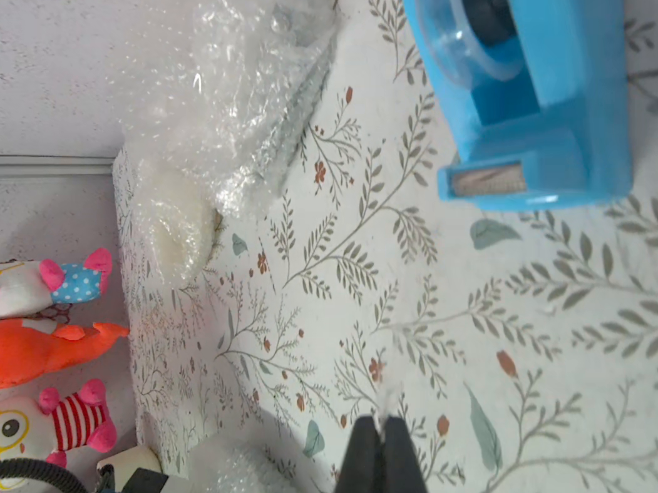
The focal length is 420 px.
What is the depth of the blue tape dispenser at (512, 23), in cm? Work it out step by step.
Real size ≈ 6.2 cm
Endpoints: (412, 30), (622, 17)
Apparent size = √((622 − 412)² + (30 − 17)²) = 210 px
Distance = focal length × real size / apparent size = 420 × 6.2 / 210 = 12.4 cm
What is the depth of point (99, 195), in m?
0.846
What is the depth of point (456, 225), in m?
0.183
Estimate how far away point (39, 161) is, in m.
0.788
